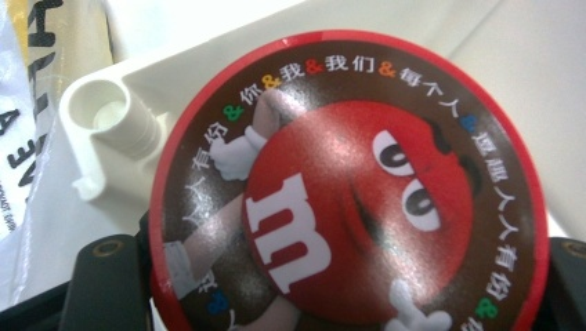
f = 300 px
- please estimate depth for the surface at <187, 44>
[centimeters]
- 9.0 cm or so.
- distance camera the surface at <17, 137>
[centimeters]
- Roughly 15.9 cm.
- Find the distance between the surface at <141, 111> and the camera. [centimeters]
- About 9.2 cm from the camera.
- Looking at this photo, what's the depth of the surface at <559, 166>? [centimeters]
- The depth is 15.1 cm.
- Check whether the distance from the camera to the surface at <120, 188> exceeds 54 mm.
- Yes
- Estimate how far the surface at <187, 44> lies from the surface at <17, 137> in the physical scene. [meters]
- I'd say 0.136 m.
